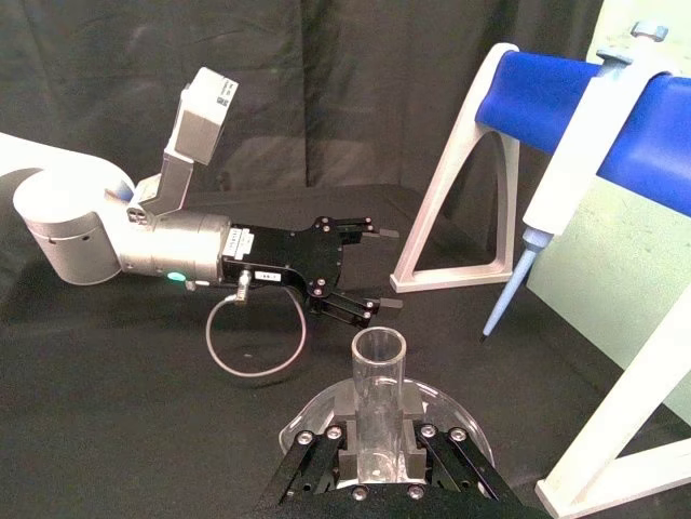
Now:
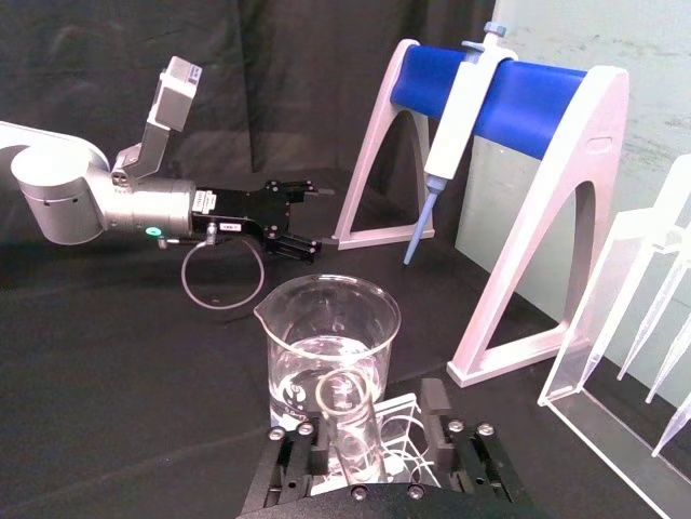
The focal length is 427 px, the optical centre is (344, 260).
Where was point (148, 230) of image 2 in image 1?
[170, 275]
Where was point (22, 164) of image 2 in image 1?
[24, 197]
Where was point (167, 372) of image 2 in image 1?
[178, 456]
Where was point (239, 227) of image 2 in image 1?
[278, 277]
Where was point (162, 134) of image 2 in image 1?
[184, 167]
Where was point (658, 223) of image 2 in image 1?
out of view
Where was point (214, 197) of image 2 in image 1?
[251, 237]
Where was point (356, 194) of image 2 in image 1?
[425, 227]
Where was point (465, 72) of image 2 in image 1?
[598, 92]
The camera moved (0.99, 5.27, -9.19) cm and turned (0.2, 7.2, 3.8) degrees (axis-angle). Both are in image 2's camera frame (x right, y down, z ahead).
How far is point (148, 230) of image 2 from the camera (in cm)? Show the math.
In image 1: (170, 275)
Lens distortion: small
Corrected for the turn = (170, 275) rotated by (-0.2, -7.2, -3.8) degrees = (105, 292)
Parallax in y = 292 - 230 = 62 px
Pixels from centre = 292 - 260 = 32 px
Depth = (focal length * move down - pixels from centre * move ahead) / parallax = (427 * 5.27 - 32 * (-9.19)) / 62 = (2250.29 - (-294.08)) / 62 = 2544.37 / 62 = 41.0 cm
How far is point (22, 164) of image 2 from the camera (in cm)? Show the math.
In image 1: (24, 197)
Lens distortion: small
Corrected for the turn = (24, 197) rotated by (-0.2, -7.2, -3.8) degrees = (-73, 217)
Parallax in x = -73 - 22 = -95 px
Pixels from centre = -73 - 344 = -417 px
Depth = (focal length * move right - pixels from centre * move ahead) / parallax = (427 * 0.99 - (-417) * (-9.19)) / (-95) = (422.73 - 3832.23) / (-95) = -3409.5 / (-95) = 35.9 cm
